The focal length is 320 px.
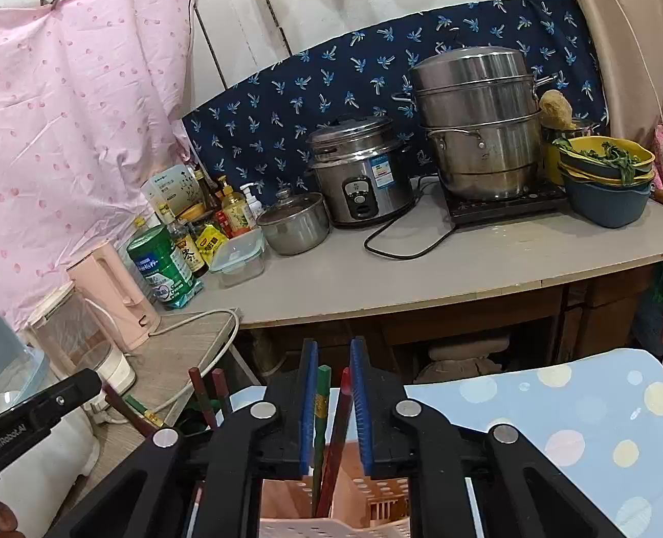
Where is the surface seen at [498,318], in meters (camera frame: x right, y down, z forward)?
(0.355, 0.105, 0.604)

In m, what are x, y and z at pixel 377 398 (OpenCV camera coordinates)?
(0.013, 0.036, 0.082)

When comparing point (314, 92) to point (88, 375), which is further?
point (314, 92)

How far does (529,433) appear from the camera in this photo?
0.268 m

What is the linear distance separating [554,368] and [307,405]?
1.276ft

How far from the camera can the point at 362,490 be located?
24.7 cm

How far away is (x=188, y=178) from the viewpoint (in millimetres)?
1061

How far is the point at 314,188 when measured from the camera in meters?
1.117

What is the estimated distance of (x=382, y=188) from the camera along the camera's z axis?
0.740 meters

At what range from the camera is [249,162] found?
43.25 inches

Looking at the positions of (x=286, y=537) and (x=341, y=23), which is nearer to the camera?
(x=286, y=537)

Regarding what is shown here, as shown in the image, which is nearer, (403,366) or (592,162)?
(592,162)

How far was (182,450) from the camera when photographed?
60 mm

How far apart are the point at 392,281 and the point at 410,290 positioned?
2.05 inches

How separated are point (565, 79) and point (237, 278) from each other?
108.2 centimetres

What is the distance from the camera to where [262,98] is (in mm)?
925

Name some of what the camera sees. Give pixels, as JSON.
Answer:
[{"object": "green chopstick", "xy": [321, 418]}]

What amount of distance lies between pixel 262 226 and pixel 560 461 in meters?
0.776
